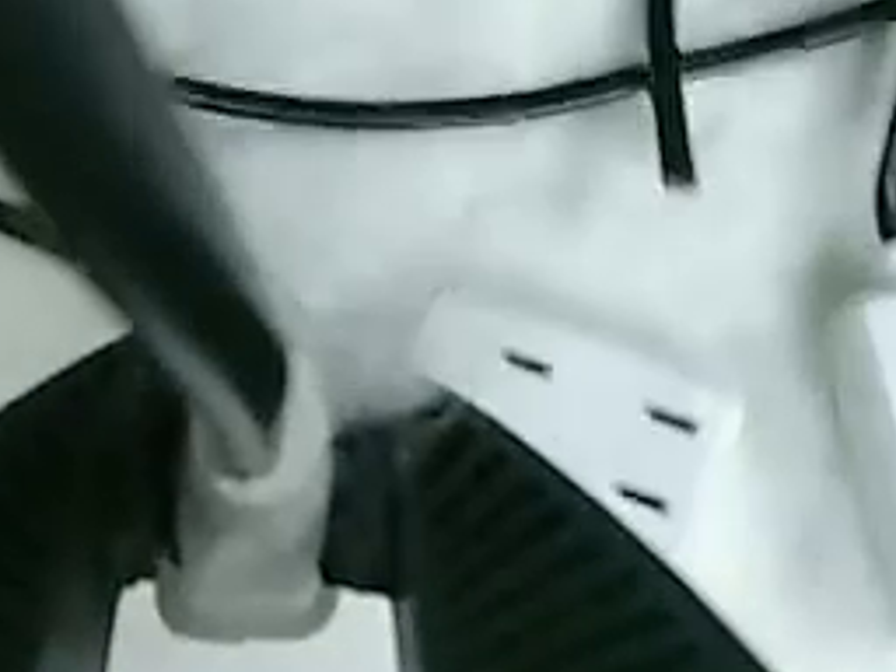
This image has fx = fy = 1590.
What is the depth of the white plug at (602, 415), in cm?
24.5
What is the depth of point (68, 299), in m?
0.268
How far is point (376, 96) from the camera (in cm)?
27.7
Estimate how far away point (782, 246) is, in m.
0.258
